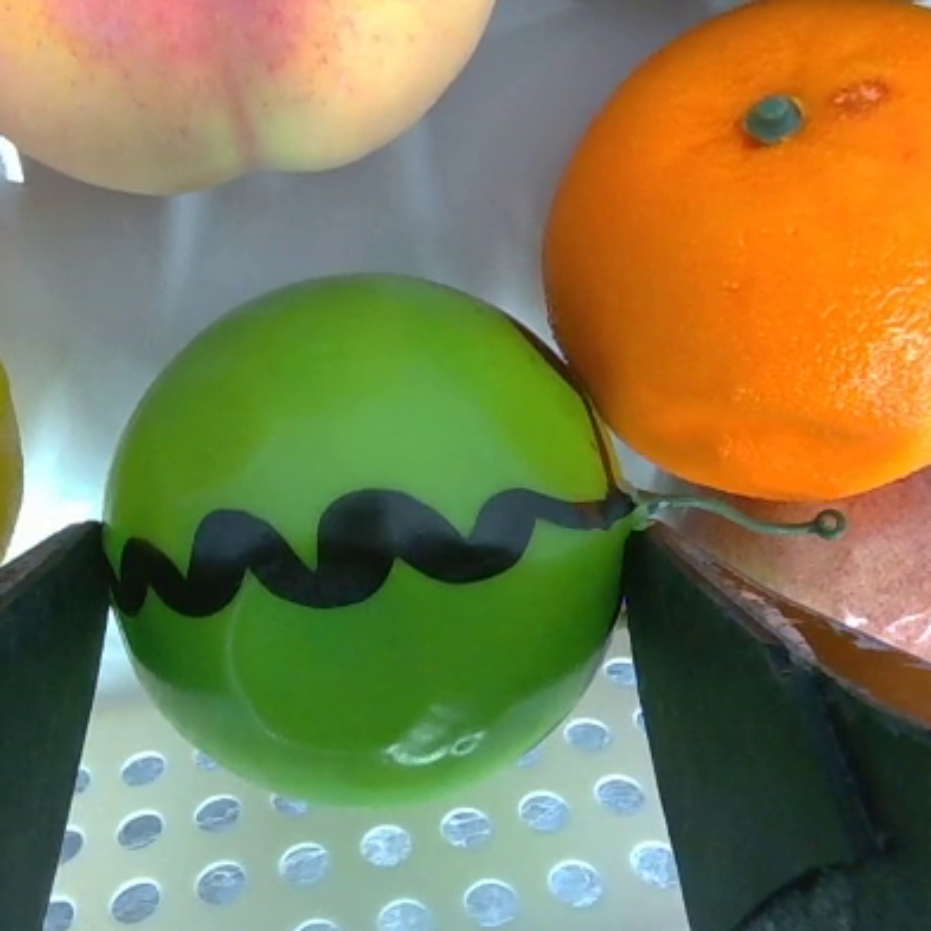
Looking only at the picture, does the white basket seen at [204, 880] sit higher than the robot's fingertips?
no
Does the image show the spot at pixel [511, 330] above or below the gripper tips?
above
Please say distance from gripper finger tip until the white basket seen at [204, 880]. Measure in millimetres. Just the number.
67
